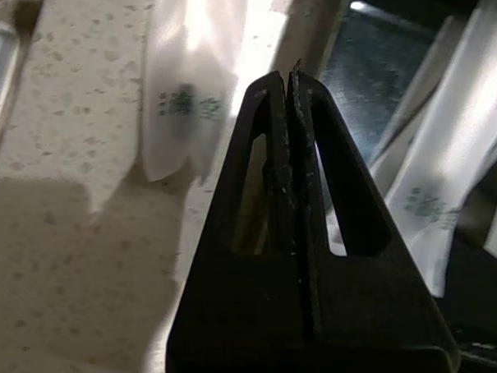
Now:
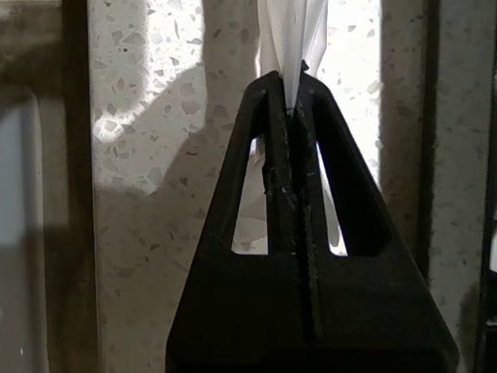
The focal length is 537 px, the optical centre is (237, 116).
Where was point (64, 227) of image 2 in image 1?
hidden
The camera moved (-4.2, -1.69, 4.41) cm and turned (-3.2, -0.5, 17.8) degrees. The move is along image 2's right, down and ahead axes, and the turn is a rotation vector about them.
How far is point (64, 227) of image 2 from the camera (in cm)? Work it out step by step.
Same point in image 1: hidden, so can't triangulate
Estimated depth ≈ 42.4 cm
